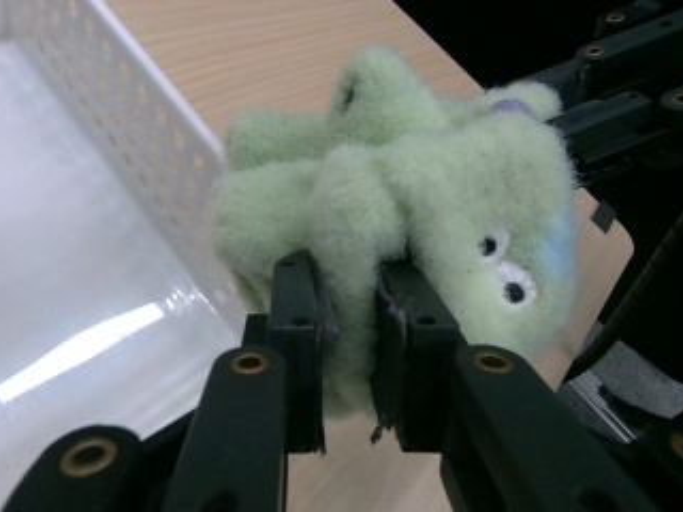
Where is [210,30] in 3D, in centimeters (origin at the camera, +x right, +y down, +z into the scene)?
(-10.7, -18.3, 36.8)

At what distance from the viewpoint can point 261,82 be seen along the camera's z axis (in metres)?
0.363

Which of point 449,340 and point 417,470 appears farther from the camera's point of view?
point 417,470

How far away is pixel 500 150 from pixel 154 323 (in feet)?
0.632

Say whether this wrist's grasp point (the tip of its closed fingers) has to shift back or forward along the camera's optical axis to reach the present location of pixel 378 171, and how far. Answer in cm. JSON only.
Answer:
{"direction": "back", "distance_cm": 3.0}

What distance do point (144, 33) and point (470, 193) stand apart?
1.100 feet

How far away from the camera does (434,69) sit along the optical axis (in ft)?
1.660

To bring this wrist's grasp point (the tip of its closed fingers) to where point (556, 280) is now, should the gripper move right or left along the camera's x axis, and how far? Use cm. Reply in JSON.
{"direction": "right", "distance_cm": 4.2}

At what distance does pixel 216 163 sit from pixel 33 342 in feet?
0.383

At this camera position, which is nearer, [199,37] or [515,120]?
[515,120]

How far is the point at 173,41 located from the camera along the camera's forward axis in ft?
1.122

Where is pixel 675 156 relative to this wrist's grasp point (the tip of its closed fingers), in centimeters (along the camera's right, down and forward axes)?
(9.7, -3.7, 3.0)

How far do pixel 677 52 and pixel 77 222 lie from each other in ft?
0.871

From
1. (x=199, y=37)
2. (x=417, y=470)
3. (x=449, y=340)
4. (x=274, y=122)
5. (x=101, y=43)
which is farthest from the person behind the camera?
(x=199, y=37)

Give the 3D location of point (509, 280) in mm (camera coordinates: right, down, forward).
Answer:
(32, 5, 92)

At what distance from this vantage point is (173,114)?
0.201 meters

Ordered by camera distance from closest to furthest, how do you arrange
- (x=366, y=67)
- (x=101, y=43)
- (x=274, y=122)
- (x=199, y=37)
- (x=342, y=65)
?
1. (x=366, y=67)
2. (x=274, y=122)
3. (x=101, y=43)
4. (x=199, y=37)
5. (x=342, y=65)

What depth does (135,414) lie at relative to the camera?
20.3cm

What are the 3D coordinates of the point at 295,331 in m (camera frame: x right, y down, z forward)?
(-0.007, 0.011, 0.070)

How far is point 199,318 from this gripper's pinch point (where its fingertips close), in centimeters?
14.9

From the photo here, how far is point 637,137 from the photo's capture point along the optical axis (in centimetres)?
13.9

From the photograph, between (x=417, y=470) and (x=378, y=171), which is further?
(x=417, y=470)

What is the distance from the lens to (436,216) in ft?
0.277

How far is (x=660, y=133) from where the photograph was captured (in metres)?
0.138

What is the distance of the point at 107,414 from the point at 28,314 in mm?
60

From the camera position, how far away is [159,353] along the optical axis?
22.2 centimetres

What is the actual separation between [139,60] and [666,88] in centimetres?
20.6
